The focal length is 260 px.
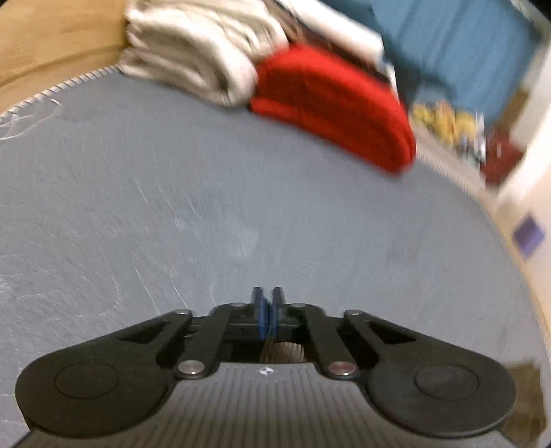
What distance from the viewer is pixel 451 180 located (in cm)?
120.7

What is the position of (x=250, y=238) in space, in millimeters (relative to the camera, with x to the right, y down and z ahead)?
(-30, 16, 388)

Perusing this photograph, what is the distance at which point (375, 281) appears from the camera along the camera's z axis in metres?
0.416

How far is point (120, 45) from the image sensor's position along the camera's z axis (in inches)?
26.60

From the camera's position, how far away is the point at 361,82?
0.644 meters

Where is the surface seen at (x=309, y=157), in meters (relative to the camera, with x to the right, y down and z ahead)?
(0.109, -0.197, 0.673)

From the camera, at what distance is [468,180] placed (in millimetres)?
1203

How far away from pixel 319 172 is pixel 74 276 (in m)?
0.572

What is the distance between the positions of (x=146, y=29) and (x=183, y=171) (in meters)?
0.686

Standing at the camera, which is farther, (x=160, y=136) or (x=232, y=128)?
(x=232, y=128)

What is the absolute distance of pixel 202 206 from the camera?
1.319 ft

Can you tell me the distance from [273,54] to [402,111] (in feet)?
1.513

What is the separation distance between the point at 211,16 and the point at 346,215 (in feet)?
2.535

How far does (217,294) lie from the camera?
11.92 inches

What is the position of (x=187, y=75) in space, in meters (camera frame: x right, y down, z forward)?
(-0.279, -0.521, 0.710)

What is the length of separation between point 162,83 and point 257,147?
51.9 centimetres

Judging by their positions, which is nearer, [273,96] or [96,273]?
[96,273]

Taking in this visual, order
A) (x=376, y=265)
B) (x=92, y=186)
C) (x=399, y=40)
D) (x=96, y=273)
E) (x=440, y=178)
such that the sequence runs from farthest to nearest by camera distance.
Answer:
(x=399, y=40)
(x=440, y=178)
(x=376, y=265)
(x=92, y=186)
(x=96, y=273)

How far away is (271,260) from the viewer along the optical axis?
1.222 feet

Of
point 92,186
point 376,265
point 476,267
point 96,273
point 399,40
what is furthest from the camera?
point 399,40

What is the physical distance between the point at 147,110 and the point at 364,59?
706 millimetres

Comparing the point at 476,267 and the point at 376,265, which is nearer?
the point at 376,265

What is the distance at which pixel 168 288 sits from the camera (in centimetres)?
28.5
